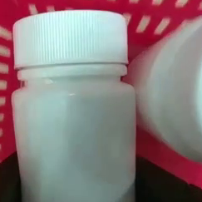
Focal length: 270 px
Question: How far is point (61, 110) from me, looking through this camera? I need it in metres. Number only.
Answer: 0.07

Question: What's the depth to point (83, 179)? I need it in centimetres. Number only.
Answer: 7

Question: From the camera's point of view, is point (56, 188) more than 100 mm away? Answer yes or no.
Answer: No

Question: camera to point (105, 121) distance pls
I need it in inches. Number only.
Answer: 3

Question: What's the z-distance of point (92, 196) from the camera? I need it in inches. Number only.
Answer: 3

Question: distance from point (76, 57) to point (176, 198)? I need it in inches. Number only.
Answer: 2

